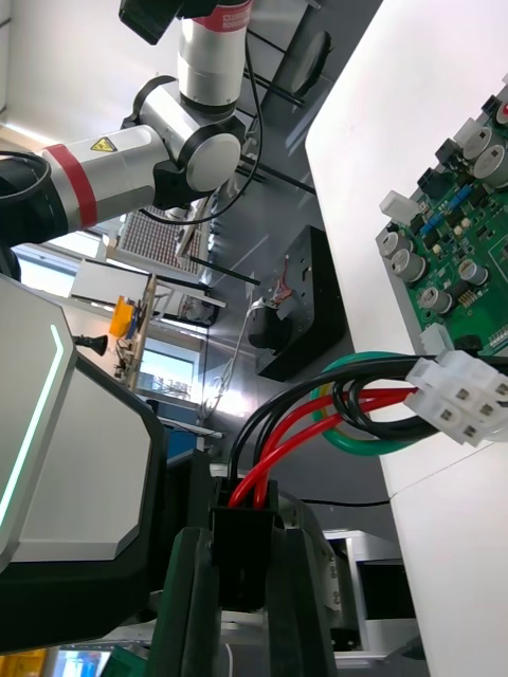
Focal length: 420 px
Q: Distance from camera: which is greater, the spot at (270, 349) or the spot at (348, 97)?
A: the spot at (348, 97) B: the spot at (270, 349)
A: B
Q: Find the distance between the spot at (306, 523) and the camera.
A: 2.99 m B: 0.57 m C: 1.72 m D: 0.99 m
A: B
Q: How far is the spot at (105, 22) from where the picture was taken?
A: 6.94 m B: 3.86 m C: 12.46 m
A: B
